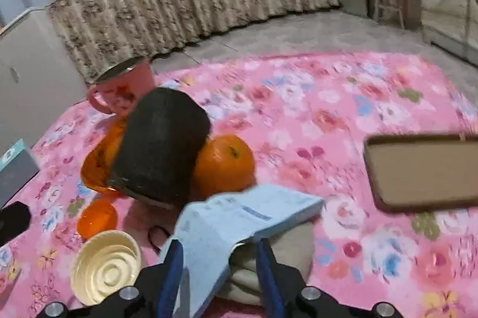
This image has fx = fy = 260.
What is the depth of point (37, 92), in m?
1.322
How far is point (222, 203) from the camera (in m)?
0.157
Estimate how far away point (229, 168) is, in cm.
17.3
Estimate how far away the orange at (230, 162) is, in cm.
18.2
